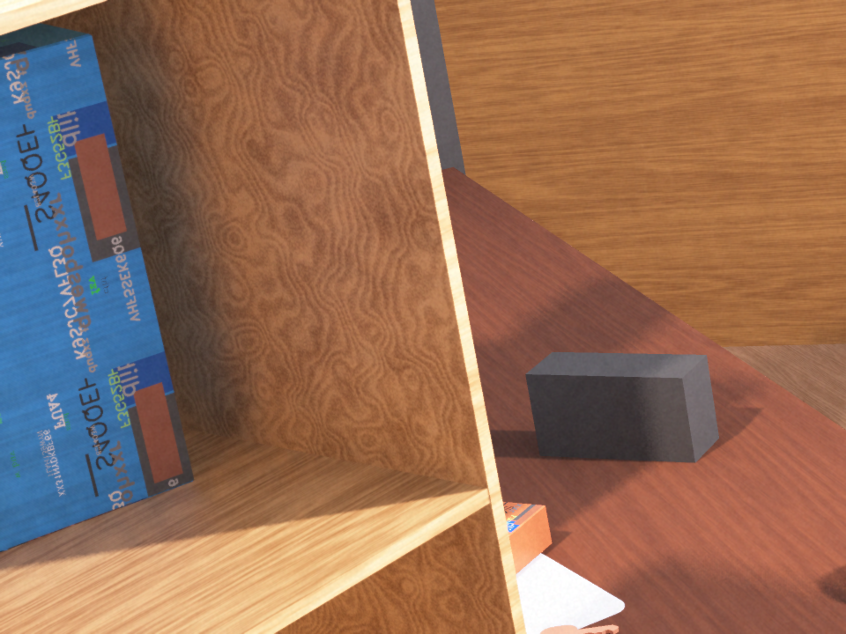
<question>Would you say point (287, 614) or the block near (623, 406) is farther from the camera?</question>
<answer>The block near (623, 406)</answer>
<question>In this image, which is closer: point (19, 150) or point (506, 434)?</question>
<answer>Point (19, 150)</answer>
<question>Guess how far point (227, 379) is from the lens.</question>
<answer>976 mm</answer>
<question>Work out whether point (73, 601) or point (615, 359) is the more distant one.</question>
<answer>Point (615, 359)</answer>
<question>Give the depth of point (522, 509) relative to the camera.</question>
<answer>1400 mm</answer>
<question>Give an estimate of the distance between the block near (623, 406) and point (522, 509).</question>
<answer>141 mm</answer>
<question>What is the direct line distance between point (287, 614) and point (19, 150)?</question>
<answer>218 mm</answer>
